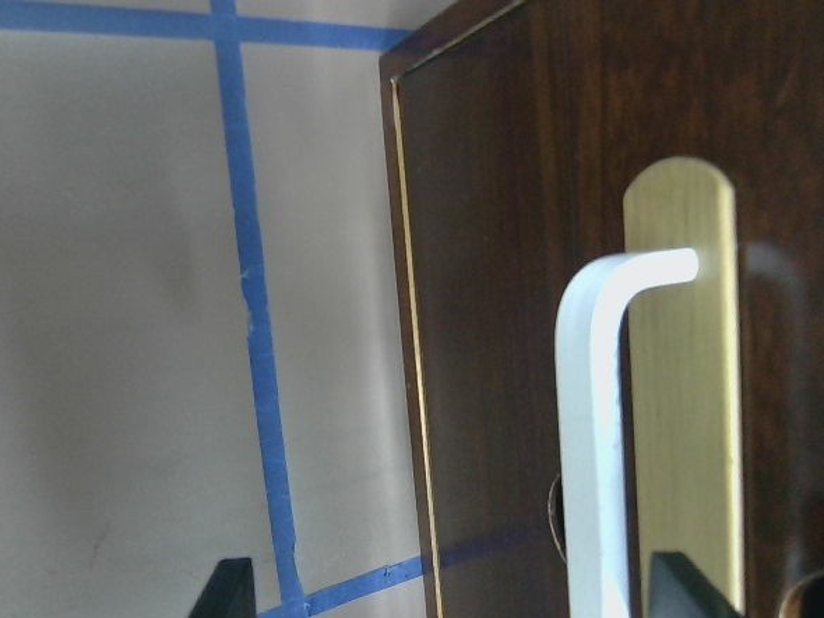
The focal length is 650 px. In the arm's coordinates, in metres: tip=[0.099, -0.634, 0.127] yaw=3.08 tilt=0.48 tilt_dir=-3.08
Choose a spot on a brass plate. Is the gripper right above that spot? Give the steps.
Brass plate: pixel (680, 201)
Where the gripper would land: (289, 461)
Error right in the image ≈ 0.046 m
Error up in the image ≈ 0.088 m
Image right, in the arm's axes = (cos(yaw), sin(yaw)) = (cos(3.08), sin(3.08)) = (-0.998, 0.062)
Image up, in the arm's axes = (-sin(yaw), cos(yaw)) = (-0.062, -0.998)
Move = error right · image right + error up · image up = 0.046 · (-0.998, 0.062) + 0.088 · (-0.062, -0.998) = (-0.051, -0.085) m
New position = tip + move = (0.099, -0.634) + (-0.051, -0.085) = (0.048, -0.719) m
Distance to move = √((-0.051)² + (-0.085)²) = 0.099 m
Lined up (within 0.02 m)? 0.099 ≥ 0.02, so no
